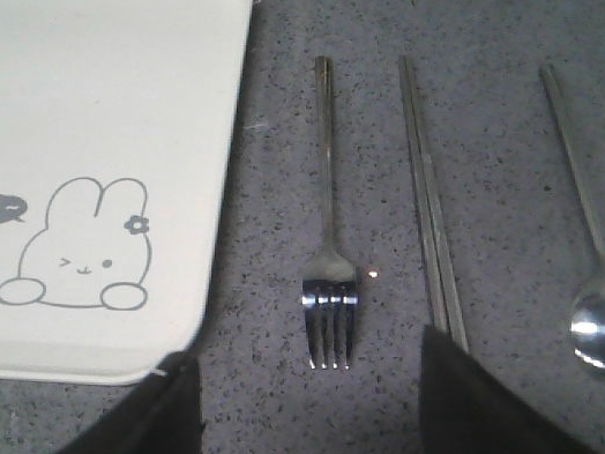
**So which is further, the point at (558, 16) or the point at (151, 292)?**
the point at (558, 16)

**quick q: the point at (352, 211) farther from cam than the point at (600, 65)?**
no

**How far from the camera would you say the point at (397, 447) is?**
22.6 cm

**Depth to the point at (114, 153), please.**
30.1 cm

**How much distance separates the camera from the point at (31, 117)?**
31.3 cm

